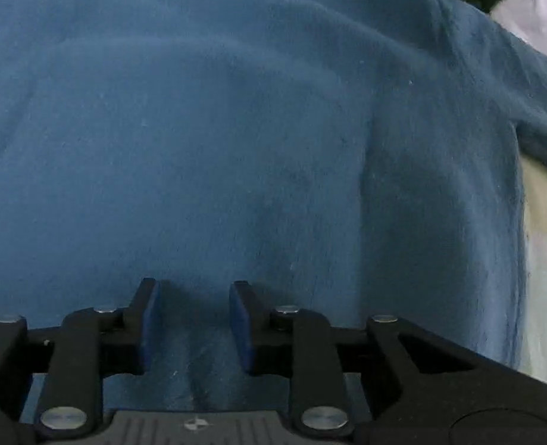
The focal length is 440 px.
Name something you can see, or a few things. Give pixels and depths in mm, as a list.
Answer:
- blue fleece sweater (176,127): 210 mm

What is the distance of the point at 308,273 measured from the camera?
18.3 centimetres

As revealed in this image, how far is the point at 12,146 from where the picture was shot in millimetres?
190

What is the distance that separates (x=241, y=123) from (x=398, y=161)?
0.272 ft

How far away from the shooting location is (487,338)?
0.601ft

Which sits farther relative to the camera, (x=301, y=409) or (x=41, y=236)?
(x=41, y=236)

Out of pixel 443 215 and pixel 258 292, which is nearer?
pixel 258 292

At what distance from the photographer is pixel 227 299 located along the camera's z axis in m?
0.172

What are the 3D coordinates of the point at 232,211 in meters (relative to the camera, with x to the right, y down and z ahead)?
(-0.018, -0.005, 0.192)

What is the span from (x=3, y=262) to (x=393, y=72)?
237 mm

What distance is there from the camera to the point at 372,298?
0.599ft

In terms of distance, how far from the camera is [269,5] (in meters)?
0.268

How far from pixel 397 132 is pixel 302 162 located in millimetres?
61

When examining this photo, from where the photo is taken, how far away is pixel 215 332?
166 mm

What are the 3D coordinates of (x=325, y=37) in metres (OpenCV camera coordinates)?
(0.036, -0.114, 0.261)

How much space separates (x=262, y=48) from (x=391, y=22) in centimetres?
9.7

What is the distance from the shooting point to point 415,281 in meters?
0.189
